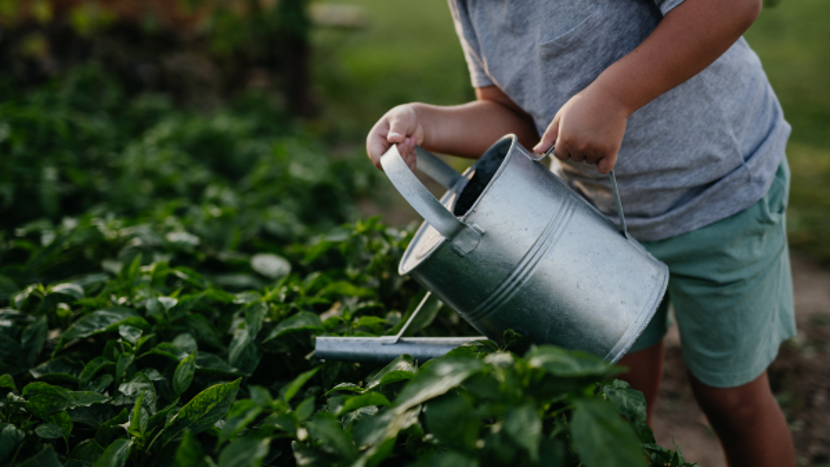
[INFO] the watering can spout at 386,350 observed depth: 0.743 m
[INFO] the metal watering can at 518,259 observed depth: 0.682 m
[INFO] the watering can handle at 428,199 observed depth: 0.650 m
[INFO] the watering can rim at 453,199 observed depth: 0.819 m
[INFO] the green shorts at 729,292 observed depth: 0.839 m
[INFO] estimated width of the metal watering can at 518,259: 0.169 m
